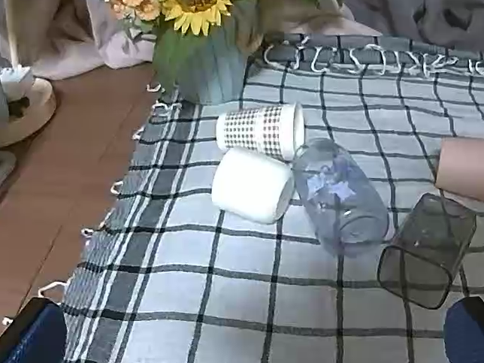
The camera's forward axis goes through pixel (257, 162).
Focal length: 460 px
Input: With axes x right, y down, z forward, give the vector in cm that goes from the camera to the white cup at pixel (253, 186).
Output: (-0.1, 1.6, 44.5)
